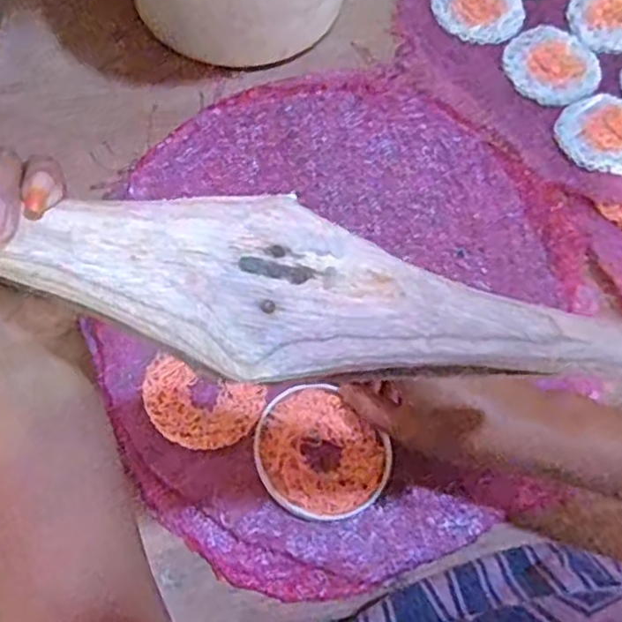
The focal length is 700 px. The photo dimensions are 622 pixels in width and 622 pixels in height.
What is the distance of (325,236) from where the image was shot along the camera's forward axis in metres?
0.261

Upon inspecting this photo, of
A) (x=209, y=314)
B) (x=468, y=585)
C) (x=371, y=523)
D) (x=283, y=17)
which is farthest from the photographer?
(x=283, y=17)

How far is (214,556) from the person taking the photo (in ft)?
1.449

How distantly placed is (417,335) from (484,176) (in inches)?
13.85

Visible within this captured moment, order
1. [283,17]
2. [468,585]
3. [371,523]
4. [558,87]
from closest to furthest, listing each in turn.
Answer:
[468,585] < [371,523] < [283,17] < [558,87]

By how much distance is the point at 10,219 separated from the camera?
22.2 centimetres

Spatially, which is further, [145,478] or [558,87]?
[558,87]

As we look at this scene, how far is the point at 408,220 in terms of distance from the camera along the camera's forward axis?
55.3cm

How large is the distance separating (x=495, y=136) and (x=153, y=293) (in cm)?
44.3

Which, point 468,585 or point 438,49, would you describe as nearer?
point 468,585

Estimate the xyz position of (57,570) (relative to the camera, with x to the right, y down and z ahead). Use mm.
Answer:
(-106, 109, 287)

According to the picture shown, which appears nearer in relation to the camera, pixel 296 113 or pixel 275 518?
pixel 275 518

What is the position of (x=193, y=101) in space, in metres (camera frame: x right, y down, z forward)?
(-0.101, -0.179, 0.582)

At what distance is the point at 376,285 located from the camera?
10.26 inches

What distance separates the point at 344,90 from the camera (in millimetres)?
591

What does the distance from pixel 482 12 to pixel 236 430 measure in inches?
17.63

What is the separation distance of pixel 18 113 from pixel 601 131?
1.569ft

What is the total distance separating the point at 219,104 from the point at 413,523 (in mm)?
356

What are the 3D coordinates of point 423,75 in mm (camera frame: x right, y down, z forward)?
(96, -206, 616)

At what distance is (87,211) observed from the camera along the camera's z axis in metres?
0.236

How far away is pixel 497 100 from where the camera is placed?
0.622 metres

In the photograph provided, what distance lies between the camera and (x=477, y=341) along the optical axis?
0.886ft

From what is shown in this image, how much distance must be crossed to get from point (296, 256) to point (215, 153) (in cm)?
32.3
